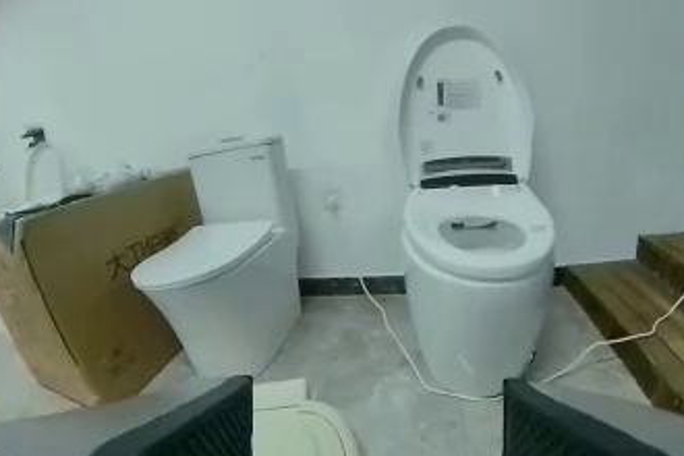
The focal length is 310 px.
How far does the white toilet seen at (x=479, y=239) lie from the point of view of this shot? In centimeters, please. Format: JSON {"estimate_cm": 93}
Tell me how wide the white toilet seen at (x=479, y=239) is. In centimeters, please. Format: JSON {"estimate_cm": 38}
